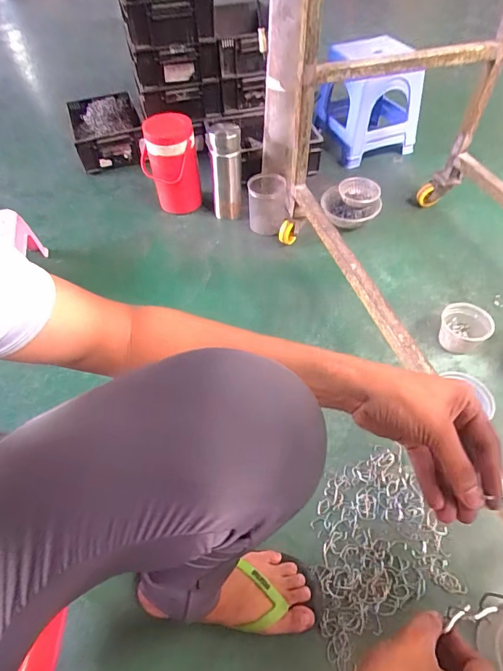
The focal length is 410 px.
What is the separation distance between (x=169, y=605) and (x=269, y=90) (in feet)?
3.699

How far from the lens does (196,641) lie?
60.0 centimetres

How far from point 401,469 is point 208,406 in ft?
2.042

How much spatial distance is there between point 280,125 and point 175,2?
1.404 feet

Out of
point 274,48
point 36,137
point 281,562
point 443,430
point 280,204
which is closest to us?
point 443,430

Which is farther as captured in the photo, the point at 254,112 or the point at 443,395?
the point at 254,112

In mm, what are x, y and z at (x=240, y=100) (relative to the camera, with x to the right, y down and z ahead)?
(-35, -789, 1379)

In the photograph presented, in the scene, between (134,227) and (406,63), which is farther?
(134,227)

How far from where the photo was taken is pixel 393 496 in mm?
727

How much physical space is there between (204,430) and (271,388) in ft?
0.156

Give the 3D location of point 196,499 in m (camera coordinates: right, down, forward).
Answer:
(-0.031, 0.091, 0.227)

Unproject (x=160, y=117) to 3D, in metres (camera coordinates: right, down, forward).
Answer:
(-0.237, -0.566, 1.069)

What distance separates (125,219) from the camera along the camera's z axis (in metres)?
1.237

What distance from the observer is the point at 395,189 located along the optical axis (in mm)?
1325

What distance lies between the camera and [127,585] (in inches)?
26.11

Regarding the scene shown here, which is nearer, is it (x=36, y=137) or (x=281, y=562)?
(x=281, y=562)

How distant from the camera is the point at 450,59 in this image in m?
0.912

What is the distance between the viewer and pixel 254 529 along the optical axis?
0.249 meters

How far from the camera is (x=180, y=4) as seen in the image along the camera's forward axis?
111.0cm

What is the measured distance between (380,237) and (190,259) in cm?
56.7

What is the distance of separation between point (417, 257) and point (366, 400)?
0.889m

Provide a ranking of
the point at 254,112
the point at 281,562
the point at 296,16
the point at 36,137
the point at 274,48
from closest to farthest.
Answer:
the point at 281,562, the point at 296,16, the point at 274,48, the point at 254,112, the point at 36,137

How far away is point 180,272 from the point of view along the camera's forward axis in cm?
112.7
